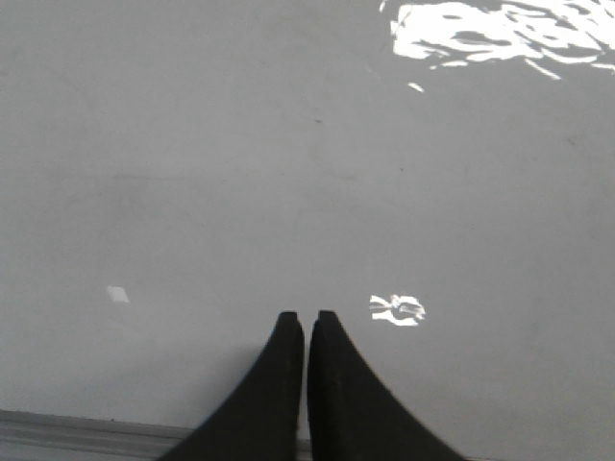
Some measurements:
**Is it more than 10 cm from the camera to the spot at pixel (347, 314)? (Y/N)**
Y.

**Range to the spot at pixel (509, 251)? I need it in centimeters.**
15

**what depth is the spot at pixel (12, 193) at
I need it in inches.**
6

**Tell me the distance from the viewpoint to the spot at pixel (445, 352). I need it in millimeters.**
145

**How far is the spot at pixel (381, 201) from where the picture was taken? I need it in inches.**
6

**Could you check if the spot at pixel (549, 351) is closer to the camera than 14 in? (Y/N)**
Y.

